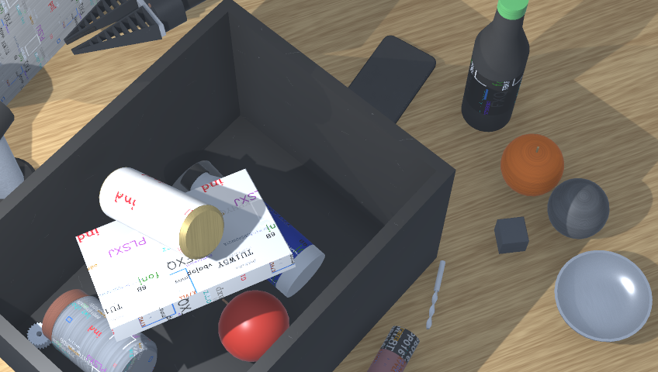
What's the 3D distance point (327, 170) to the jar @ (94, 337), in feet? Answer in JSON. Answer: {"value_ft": 1.1}
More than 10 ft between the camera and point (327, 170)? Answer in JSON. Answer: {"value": false}
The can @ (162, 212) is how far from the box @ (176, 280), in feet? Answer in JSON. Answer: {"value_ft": 0.2}
